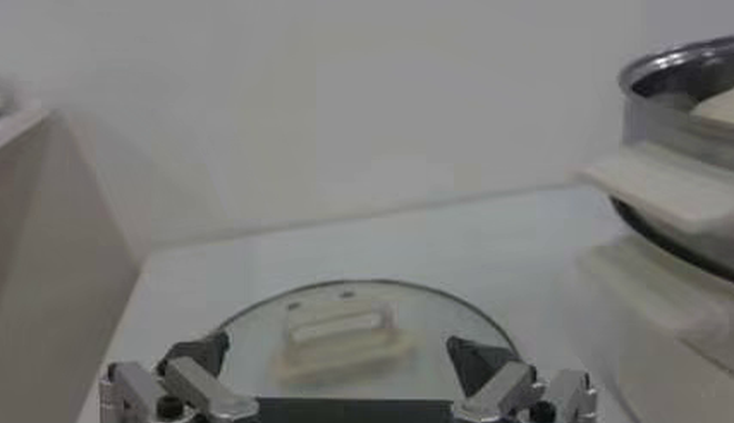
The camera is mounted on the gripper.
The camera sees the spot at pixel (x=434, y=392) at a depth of 0.438 m.
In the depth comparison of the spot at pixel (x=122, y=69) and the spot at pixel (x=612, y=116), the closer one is the spot at pixel (x=122, y=69).
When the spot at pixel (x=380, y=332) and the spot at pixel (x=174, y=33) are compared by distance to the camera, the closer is the spot at pixel (x=380, y=332).
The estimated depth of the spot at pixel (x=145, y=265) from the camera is 0.655 m.
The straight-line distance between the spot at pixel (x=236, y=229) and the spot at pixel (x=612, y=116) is 0.491 m.
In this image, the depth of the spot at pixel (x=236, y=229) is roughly 0.711 m.
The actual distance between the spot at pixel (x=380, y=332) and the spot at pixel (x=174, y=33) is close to 0.404 m.
